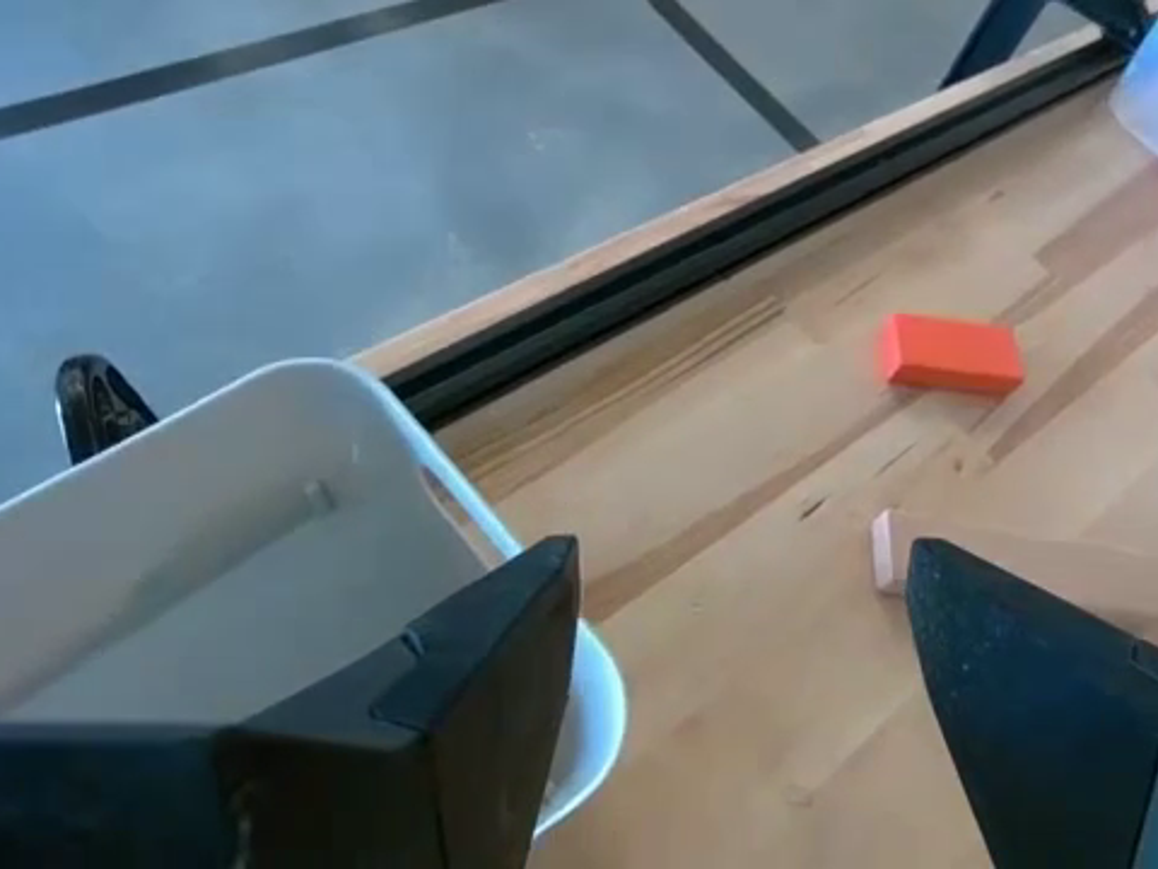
Is the pixel column number of the orange block at (946, 353) higher than that of the image's centre column?
Answer: yes
Which side of the orange block at (946, 353) do I nudge, right or left, so it ends up farther from the middle of the image?
Answer: left
